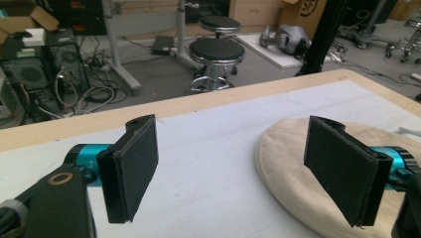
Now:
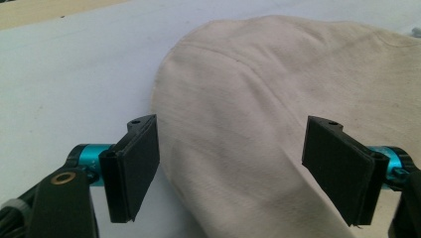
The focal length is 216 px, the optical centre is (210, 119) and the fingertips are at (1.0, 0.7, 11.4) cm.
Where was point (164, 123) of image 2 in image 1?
[271, 163]
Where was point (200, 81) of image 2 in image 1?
[287, 146]
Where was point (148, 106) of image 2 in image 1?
[255, 157]
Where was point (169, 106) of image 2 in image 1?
[273, 156]
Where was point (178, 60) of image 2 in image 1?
[272, 136]
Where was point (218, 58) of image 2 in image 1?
[293, 136]
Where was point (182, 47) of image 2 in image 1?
[272, 130]
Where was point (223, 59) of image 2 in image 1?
[296, 137]
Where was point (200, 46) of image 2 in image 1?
[282, 130]
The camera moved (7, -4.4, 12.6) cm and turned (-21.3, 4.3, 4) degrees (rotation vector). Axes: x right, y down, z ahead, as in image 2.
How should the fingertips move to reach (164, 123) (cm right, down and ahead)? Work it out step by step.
Match in image 1: (271, 163)
Lens distortion: small
Without the rotation = (271, 163) rotated by (21.3, -4.3, -4) degrees = (254, 78)
Parallax in x = 254 - 164 = 90 px
Pixels from centre = 254 - 210 = 44 px
Depth = (focal length · move right - pixels from centre · move ahead) / parallax = (216 · 7 - 44 · 12.6) / 90 = (1512 - 554.4) / 90 = 957.6 / 90 = 10.6 cm
Right of the camera = (x - centre x) · depth / focal length = (164 - 210) · 10.6 / 216 = -2.3 cm
Down from the camera = (y - centre y) · depth / focal length = (123 - 119) · 10.6 / 216 = 0.2 cm
Offset = (right, down, depth) - fingertips = (-2.3, 0.2, 10.6) - (1.0, 0.7, 11.4) = (-3.3, -0.5, -0.8) cm
Would the fingertips close on that exact spot? maybe
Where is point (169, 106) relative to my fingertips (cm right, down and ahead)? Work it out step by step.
Match in image 1: (273, 156)
Lens distortion: small
Without the rotation = (273, 156) rotated by (21.3, -4.3, -4) degrees = (256, 71)
Parallax in x = 256 - 169 = 87 px
Pixels from centre = 256 - 210 = 46 px
Depth = (focal length · move right - pixels from centre · move ahead) / parallax = (216 · 7 - 46 · 12.6) / 87 = (1512 - 579.6) / 87 = 932.4 / 87 = 10.7 cm
Right of the camera = (x - centre x) · depth / focal length = (169 - 210) · 10.7 / 216 = -2.0 cm
Down from the camera = (y - centre y) · depth / focal length = (106 - 119) · 10.7 / 216 = -0.6 cm
Offset = (right, down, depth) - fingertips = (-2.0, -0.6, 10.7) - (1.0, 0.7, 11.4) = (-3.0, -1.3, -0.7) cm
Would the fingertips close on that exact spot? maybe
